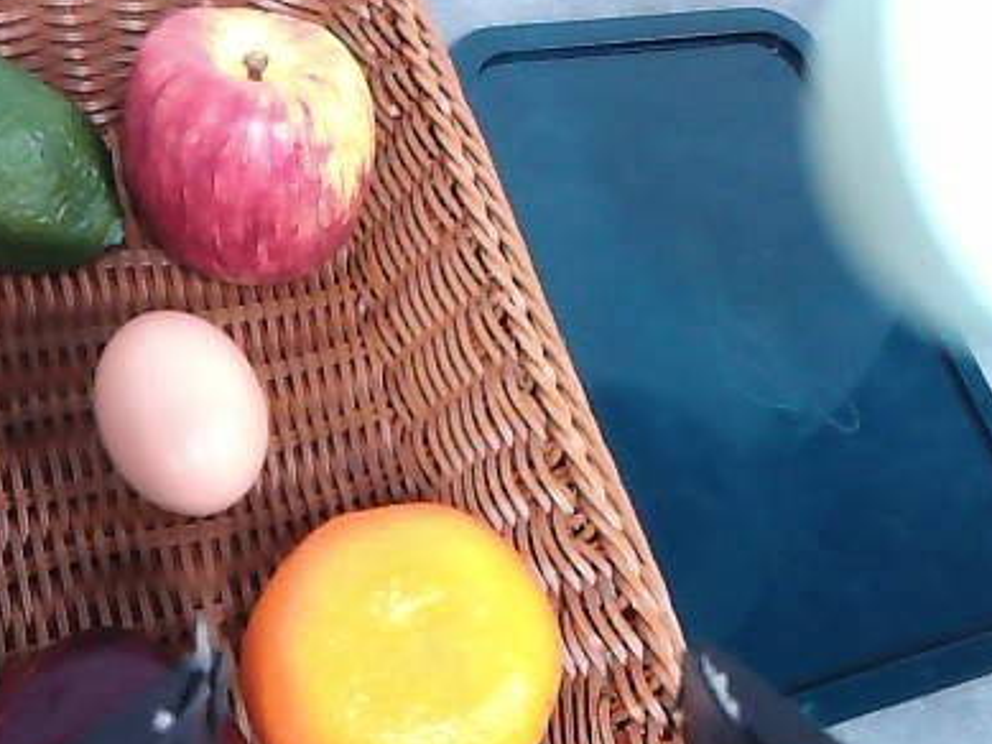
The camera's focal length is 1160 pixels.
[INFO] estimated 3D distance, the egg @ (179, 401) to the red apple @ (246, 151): 0.067 m
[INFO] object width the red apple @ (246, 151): 0.067 m
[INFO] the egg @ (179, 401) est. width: 0.043 m
